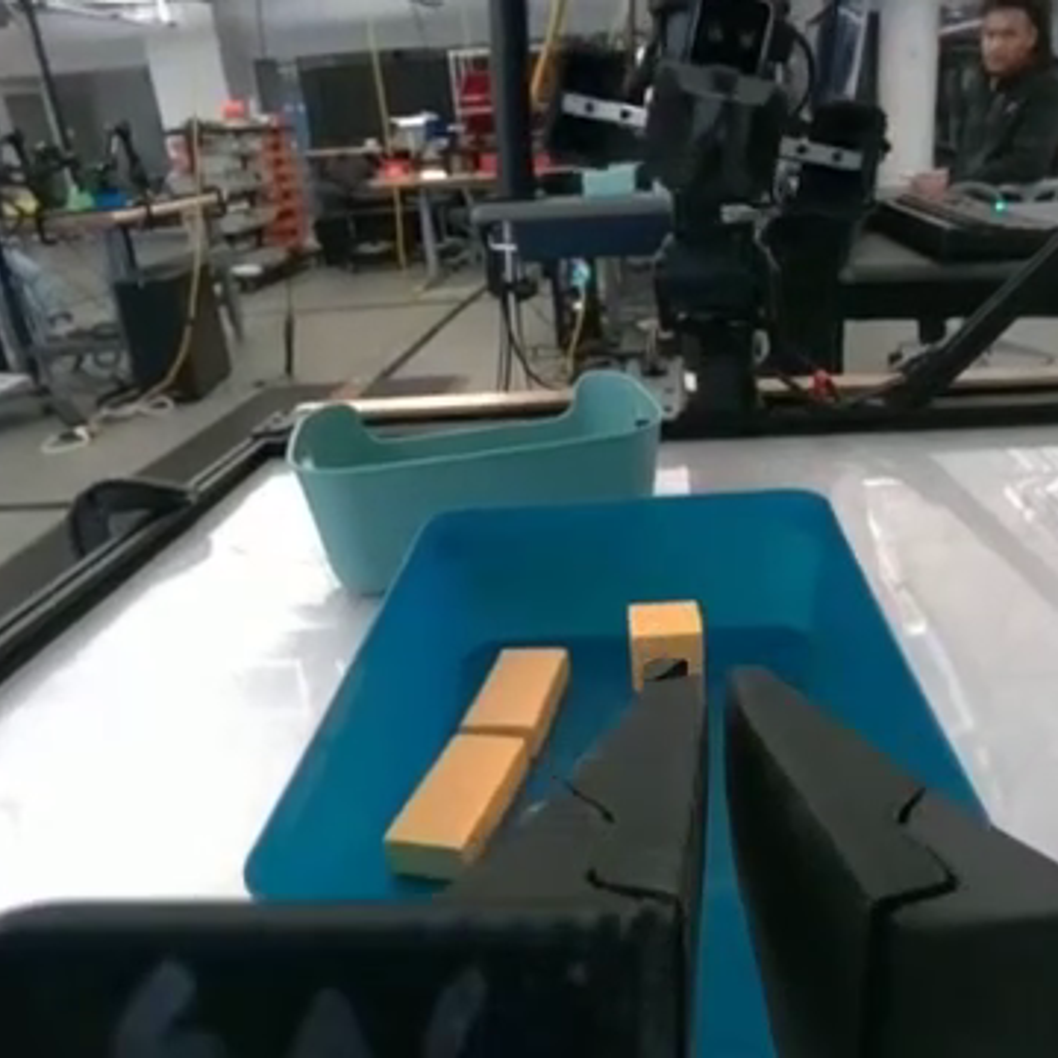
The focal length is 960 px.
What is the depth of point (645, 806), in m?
0.07
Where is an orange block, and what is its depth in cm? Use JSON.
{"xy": [518, 695], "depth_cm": 33.4}
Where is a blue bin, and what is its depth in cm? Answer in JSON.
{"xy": [380, 483], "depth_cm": 42.9}
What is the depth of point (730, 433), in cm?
58.1
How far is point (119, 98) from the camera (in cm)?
375.0
